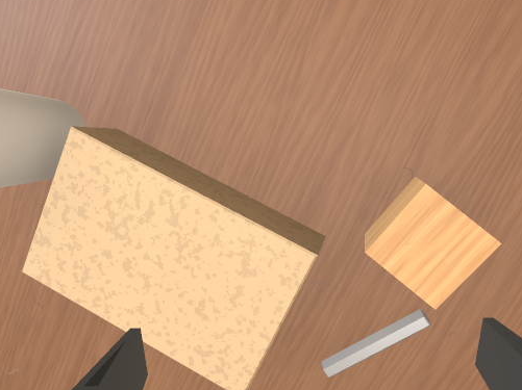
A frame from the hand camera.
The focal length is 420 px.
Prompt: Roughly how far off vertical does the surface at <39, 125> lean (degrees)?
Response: 2 deg.

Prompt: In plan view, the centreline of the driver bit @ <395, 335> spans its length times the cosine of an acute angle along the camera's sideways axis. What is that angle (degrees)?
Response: 35 deg.

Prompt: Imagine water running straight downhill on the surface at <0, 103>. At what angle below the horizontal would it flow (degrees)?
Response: 88 deg.

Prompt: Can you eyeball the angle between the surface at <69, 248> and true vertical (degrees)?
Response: 90 deg.

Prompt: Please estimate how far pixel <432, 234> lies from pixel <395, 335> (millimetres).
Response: 55 mm.

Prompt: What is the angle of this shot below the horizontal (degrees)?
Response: 74 deg.

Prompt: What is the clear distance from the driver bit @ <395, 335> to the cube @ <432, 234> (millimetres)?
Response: 11 mm.

